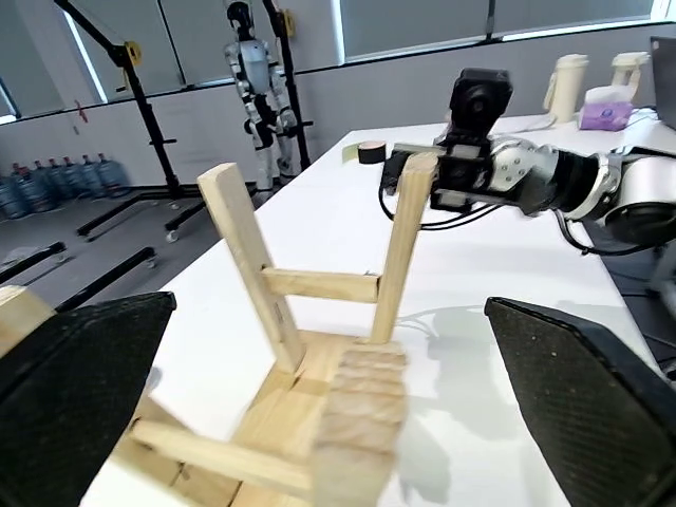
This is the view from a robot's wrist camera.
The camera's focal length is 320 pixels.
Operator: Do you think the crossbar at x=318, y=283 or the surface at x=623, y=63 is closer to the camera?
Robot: The crossbar at x=318, y=283.
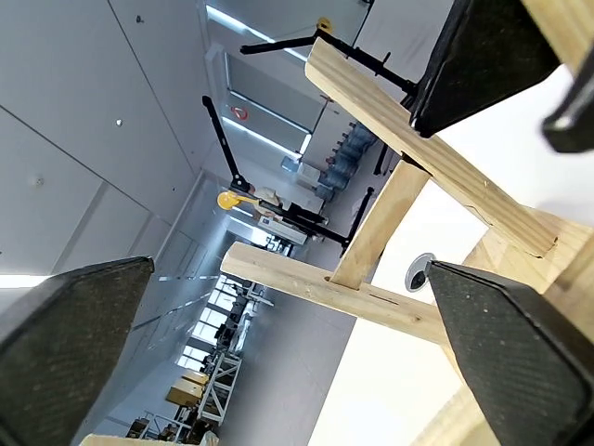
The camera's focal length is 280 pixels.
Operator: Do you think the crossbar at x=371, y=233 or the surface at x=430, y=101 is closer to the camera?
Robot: The surface at x=430, y=101.
